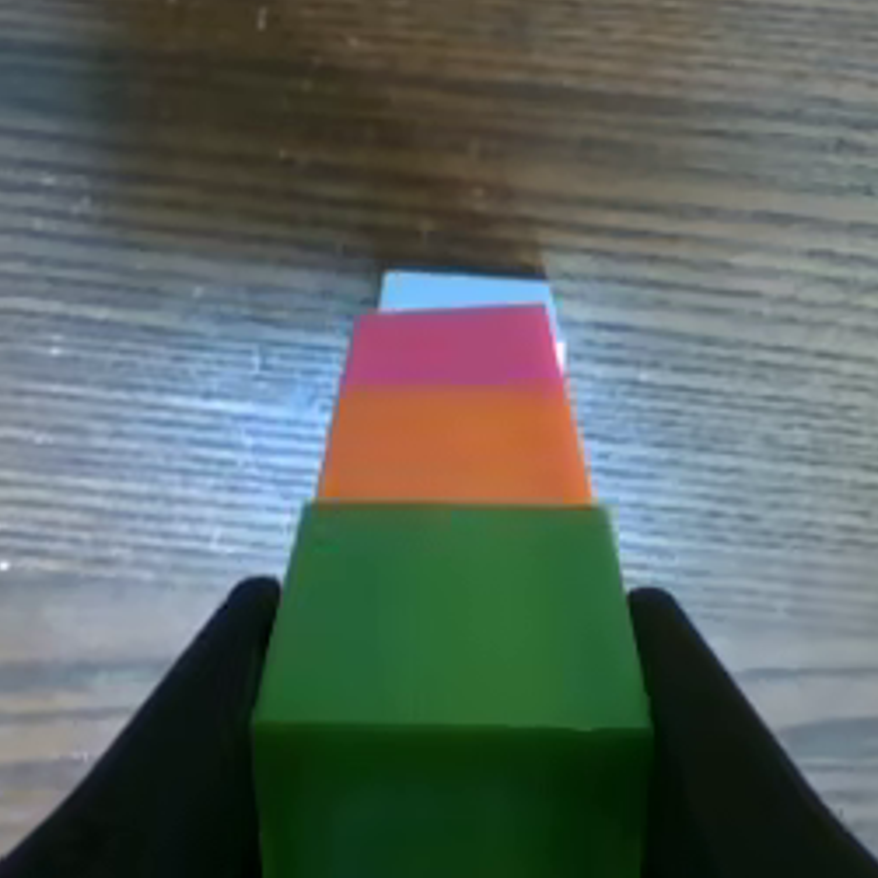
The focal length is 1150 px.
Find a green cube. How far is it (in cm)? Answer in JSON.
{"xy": [456, 725], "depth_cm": 7.6}
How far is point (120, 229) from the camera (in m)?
0.176
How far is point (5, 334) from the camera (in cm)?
18.1
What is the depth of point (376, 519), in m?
0.094
